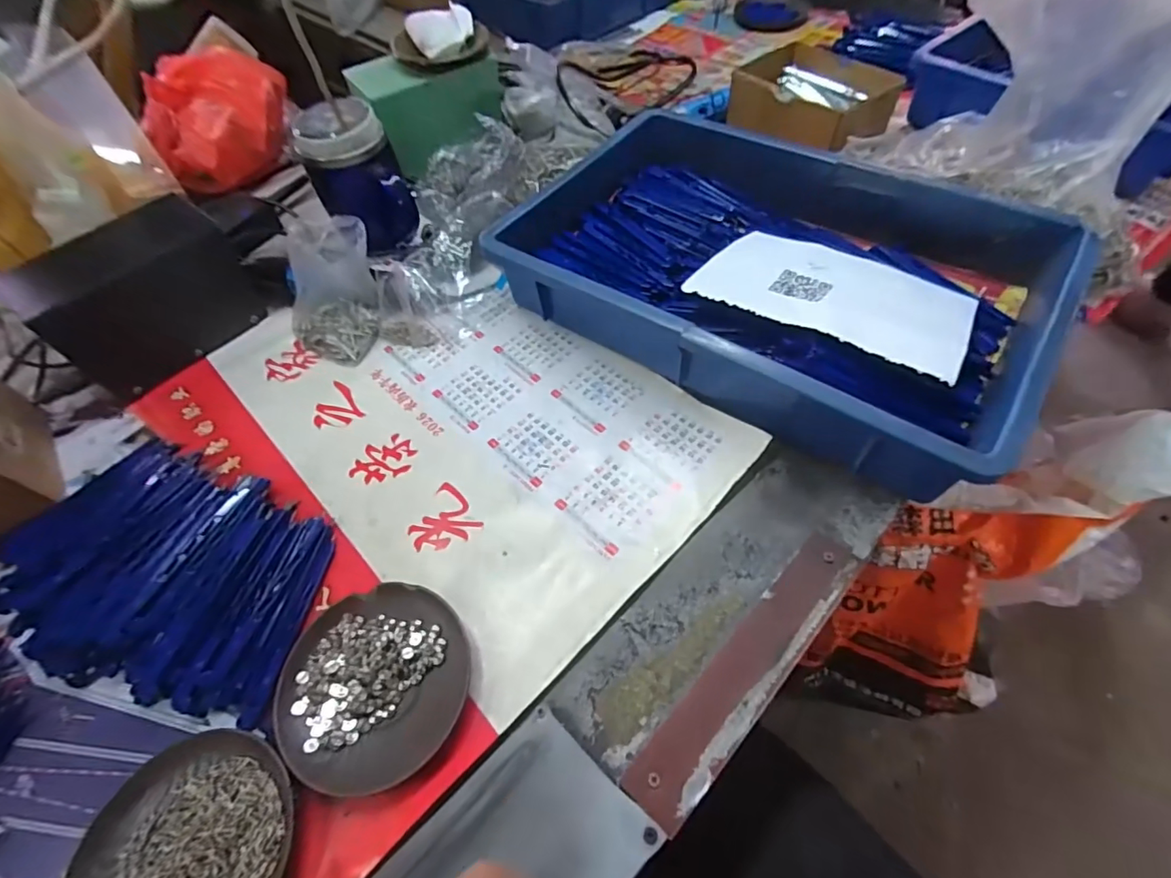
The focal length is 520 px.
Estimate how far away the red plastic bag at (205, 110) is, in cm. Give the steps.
Edges: (214, 45), (213, 194)
Real span ≈ 18.5 cm
Span in the image = √((214 - 213)² + (194 - 45)²) = 149 px
Distance from the camera = focal length · real span / span in the image = 520 · 18.5 / 149 = 64.6 cm
